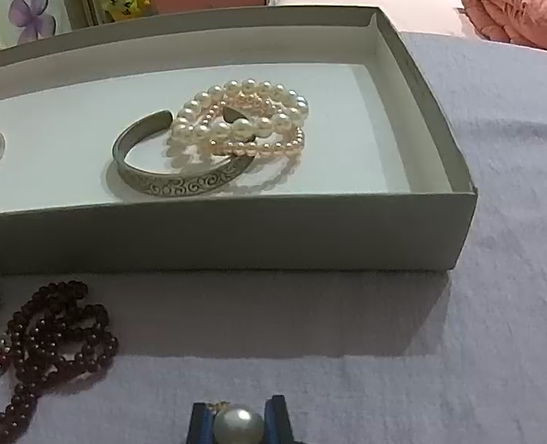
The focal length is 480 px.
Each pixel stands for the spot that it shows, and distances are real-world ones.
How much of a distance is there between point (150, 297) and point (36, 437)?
6.1cm

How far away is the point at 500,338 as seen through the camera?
13.9 cm

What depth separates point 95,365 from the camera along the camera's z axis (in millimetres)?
135

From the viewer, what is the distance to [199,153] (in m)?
0.221

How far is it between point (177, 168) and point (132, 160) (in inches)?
1.01

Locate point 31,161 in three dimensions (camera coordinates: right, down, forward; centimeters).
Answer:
(-13.0, -3.7, 23.4)

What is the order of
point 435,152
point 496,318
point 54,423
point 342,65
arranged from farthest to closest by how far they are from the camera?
point 342,65 > point 435,152 > point 496,318 > point 54,423

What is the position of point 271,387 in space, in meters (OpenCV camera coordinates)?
(0.000, 0.047, 0.131)

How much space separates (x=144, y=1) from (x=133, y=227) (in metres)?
2.080

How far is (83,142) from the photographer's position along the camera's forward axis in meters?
0.241

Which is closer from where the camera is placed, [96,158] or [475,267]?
[475,267]

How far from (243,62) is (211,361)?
0.219 metres

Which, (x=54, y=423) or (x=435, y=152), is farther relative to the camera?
(x=435, y=152)

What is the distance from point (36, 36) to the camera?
1603mm

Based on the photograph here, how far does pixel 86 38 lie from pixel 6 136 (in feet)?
0.315

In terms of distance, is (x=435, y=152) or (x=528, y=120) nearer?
(x=435, y=152)

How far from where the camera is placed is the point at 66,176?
0.718 feet

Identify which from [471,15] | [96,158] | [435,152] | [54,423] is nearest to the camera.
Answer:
[54,423]

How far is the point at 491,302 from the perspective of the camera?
0.493 feet

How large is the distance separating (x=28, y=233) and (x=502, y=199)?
19.0 centimetres

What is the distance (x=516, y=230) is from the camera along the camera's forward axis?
0.580 ft

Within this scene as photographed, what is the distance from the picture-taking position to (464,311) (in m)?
0.148

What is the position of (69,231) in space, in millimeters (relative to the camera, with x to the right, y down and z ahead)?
(-68, 2, 149)
